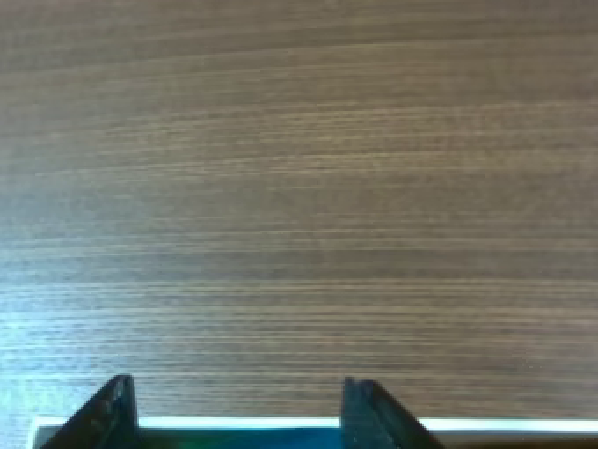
nearest pick (pixel (547, 164), pixel (371, 400)): Pixel (371, 400).
dist pixel (6, 331) to pixel (584, 11): 34.4 cm.
3D distance between pixel (203, 187) and pixel (488, 81): 15.8 cm.
straight-line distance pixel (371, 400) to pixel (148, 103): 27.1 cm.
pixel (488, 81) z distance from camera: 30.1 cm.
lens-to-pixel (203, 187) distance: 29.4 cm.
